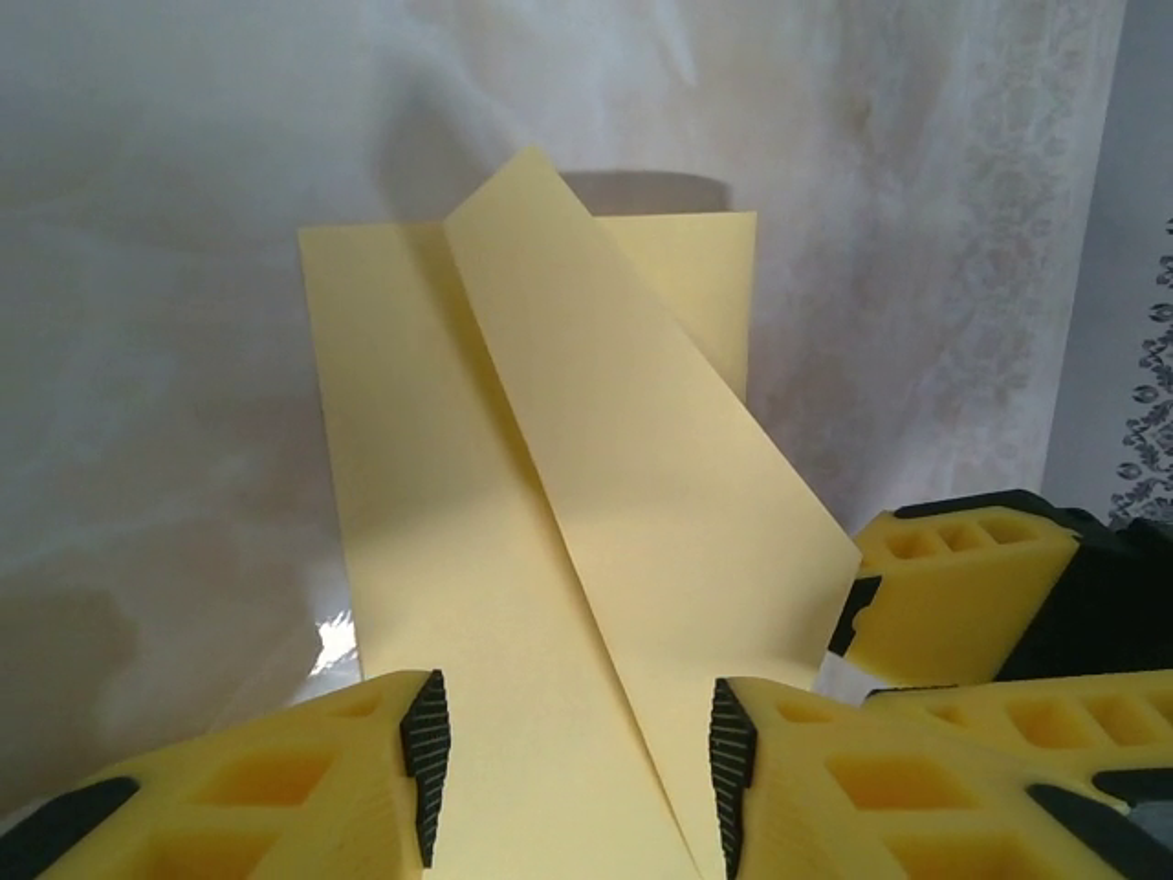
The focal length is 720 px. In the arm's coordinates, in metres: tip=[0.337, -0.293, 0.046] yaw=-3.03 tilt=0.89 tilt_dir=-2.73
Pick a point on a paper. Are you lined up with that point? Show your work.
Paper: pixel (550, 549)
Going straight down, the gripper lands at: (433, 637)
Offset right in the image ≈ 0.027 m
Offset up in the image ≈ 0.007 m
Image right, in the arm's axes = (cos(yaw), sin(yaw)) = (cos(-3.03), sin(-3.03)) = (-0.994, -0.111)
Image up, in the arm's axes = (-sin(yaw), cos(yaw)) = (0.111, -0.994)
Move = offset right × image right + offset up × image up = 0.027 × (-0.994, -0.111) + 0.007 × (0.111, -0.994) = (-0.026, -0.010) m
Target = tip + move = (0.337, -0.293) + (-0.026, -0.010) = (0.311, -0.303) m
Distance to move = √((-0.026)² + (-0.010)²) = 0.028 m
Lined up (within 0.02 m)? 0.028 ≥ 0.02, so no
